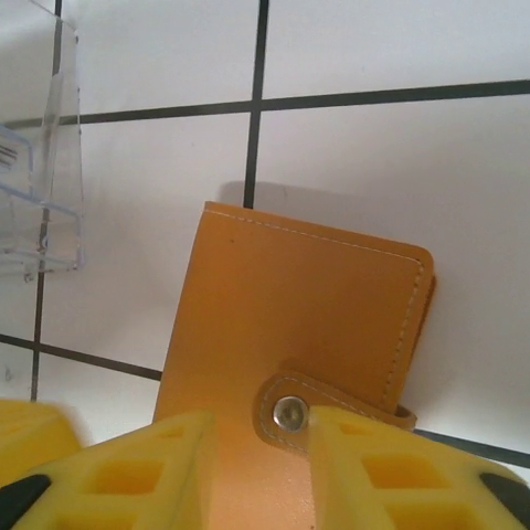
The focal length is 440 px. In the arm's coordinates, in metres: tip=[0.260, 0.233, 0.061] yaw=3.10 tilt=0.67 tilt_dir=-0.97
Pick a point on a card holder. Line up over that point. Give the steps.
Card holder: pixel (297, 315)
Where the gripper would land: (304, 401)
Offset right in the image ≈ -0.002 m
Offset up in the image ≈ 0.023 m
Image right, in the arm's axes = (cos(yaw), sin(yaw)) = (cos(3.10), sin(3.10)) = (-0.999, 0.042)
Image up, in the arm's axes = (-sin(yaw), cos(yaw)) = (-0.042, -0.999)
Move = offset right × image right + offset up × image up = -0.002 × (-0.999, 0.042) + 0.023 × (-0.042, -0.999) = (0.001, -0.023) m
Goal = tip + move = (0.260, 0.233) + (0.001, -0.023) = (0.261, 0.210) m
Length of the move = √(0.001² + (-0.023)²) = 0.023 m
Already lined up (within 0.02 m)? 0.023 ≥ 0.02, so no
